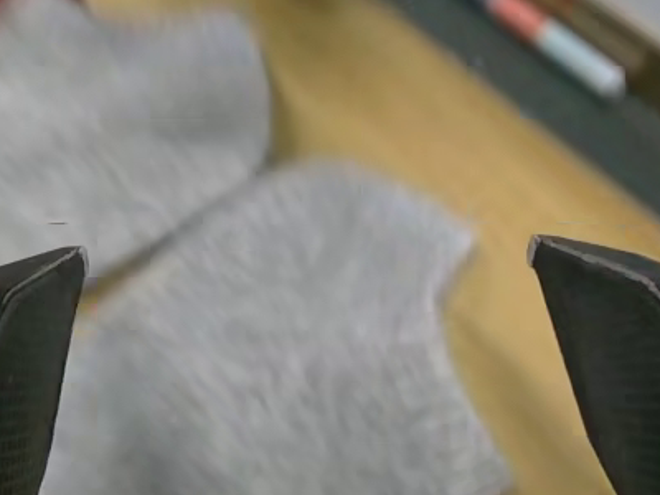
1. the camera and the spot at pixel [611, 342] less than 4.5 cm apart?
Nope.
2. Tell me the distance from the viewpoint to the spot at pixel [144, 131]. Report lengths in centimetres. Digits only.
16.7
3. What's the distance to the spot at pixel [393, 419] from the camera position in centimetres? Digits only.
14.5
